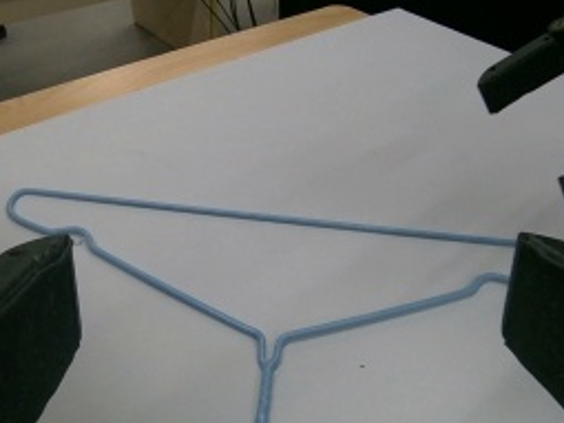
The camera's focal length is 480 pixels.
Comparing how far the surface at (164, 9) and the surface at (248, 410) are from the camera, the farther is the surface at (164, 9).
Comparing how far the surface at (288, 419) and the surface at (21, 60) are from the camera, the farther is the surface at (21, 60).
Comparing how far the surface at (315, 56) and the surface at (158, 182) are from the camera, the farther is the surface at (315, 56).
In camera coordinates, the surface at (266, 238) has a depth of 0.328 m.
The Euclidean distance from the surface at (21, 60) to the surface at (158, 182) measures 1.656 m.
Measured point to point, the surface at (266, 238) and the surface at (248, 410) are 0.122 m apart.
